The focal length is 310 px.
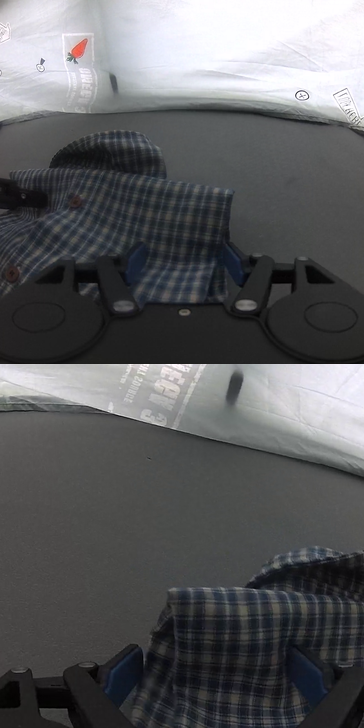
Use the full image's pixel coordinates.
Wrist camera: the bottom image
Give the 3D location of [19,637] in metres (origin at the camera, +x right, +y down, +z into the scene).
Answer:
(-0.119, 0.062, 0.194)

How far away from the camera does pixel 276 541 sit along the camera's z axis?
0.927 ft

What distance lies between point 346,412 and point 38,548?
0.351m

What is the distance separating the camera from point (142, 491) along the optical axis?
30.1cm

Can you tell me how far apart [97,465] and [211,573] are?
17.4cm

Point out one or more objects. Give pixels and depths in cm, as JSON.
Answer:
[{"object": "dark table", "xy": [51, 525], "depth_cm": 26.1}]

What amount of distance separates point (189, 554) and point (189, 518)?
42 millimetres

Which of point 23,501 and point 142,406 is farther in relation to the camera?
point 142,406

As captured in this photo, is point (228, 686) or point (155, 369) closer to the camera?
point (228, 686)

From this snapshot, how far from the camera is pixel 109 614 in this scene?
0.708 feet

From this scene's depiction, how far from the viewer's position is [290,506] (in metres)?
0.318

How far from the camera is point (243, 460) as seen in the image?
358mm

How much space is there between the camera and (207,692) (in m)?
0.151

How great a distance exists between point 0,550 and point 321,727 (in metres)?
0.265

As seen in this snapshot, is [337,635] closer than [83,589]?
Yes

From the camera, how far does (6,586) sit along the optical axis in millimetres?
217

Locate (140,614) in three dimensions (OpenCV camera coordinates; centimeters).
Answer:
(-3.1, 5.0, 22.0)

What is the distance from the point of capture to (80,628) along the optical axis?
206mm
